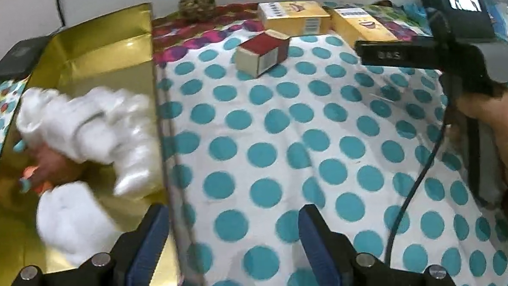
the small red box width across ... 4 cm
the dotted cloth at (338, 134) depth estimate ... 22 cm
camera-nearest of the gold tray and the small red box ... The small red box
